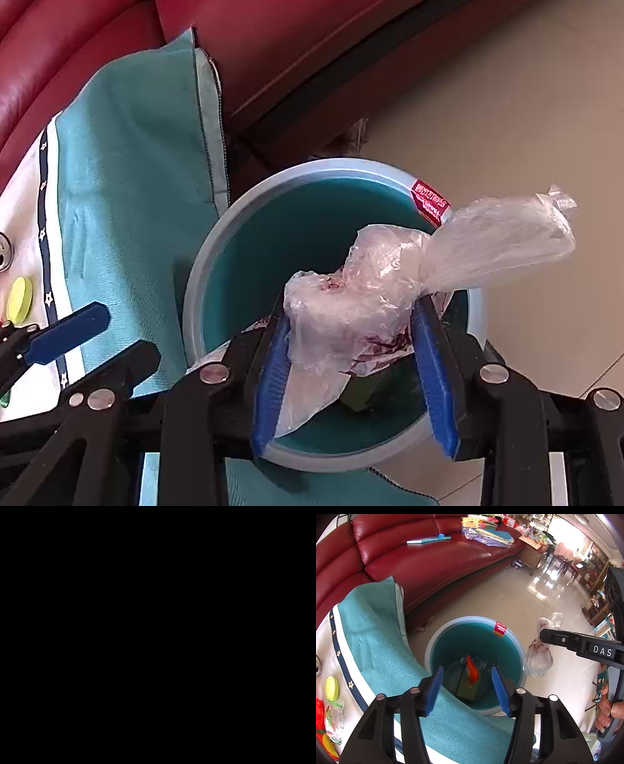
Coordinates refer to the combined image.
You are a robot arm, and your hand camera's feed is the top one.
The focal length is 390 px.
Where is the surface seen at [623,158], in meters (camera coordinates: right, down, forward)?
(0.602, -0.167, 0.547)

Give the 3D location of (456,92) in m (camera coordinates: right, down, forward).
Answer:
(0.311, -0.345, 0.738)

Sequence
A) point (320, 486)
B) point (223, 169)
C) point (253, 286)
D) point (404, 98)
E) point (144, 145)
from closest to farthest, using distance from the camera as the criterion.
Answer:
1. point (320, 486)
2. point (253, 286)
3. point (144, 145)
4. point (223, 169)
5. point (404, 98)

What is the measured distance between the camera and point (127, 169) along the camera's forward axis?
0.365 metres

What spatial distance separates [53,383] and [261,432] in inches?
13.07

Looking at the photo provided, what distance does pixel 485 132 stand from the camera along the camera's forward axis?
689mm

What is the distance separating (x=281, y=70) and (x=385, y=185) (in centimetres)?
30.1

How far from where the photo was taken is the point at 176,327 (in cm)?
28.1

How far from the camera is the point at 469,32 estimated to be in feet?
1.963

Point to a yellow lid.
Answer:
(20,298)

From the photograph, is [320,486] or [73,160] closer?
[320,486]

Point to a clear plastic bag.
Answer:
[423,261]

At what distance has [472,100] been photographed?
719 millimetres

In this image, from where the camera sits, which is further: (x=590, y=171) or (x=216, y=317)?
(x=590, y=171)

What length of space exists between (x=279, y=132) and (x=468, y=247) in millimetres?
542

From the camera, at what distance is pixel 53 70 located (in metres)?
0.751

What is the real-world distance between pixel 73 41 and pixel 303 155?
27.40 inches

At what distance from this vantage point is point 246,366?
88mm

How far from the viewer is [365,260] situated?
11.8cm
